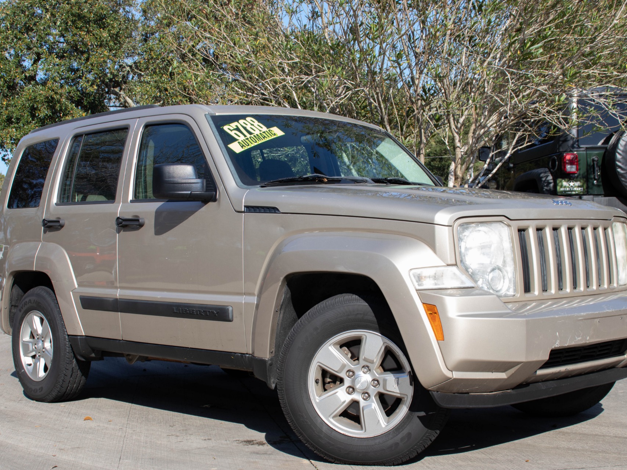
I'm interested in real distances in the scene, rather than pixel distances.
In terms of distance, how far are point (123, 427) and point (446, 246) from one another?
8.44 feet

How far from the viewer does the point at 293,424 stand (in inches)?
140

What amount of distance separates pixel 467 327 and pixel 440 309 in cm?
14

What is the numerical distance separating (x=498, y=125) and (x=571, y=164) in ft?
3.60

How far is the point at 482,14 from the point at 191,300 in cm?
542

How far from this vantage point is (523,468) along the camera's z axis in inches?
134

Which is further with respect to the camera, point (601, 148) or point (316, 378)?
point (601, 148)

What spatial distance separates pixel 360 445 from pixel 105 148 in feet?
9.31

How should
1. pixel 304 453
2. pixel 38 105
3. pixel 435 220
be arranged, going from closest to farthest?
pixel 435 220 → pixel 304 453 → pixel 38 105

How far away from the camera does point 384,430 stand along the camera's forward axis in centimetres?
332

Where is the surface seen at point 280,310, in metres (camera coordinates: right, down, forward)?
(-0.18, 0.41, 3.68)

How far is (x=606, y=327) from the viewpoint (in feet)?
10.8

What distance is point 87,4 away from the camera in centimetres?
1688

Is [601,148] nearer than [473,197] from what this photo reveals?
No

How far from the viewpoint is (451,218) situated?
313 centimetres

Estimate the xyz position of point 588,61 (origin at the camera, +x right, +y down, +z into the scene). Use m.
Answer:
(3.29, -2.07, 8.08)

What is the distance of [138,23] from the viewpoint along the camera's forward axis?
18.6 meters

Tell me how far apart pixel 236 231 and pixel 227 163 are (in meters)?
0.47

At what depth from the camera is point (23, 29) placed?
16.7 metres

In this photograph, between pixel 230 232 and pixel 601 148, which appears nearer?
pixel 230 232

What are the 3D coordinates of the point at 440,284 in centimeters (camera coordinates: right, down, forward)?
(57, 22, 307)

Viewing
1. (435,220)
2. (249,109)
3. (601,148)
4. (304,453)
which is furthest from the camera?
(601,148)

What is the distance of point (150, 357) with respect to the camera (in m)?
4.45
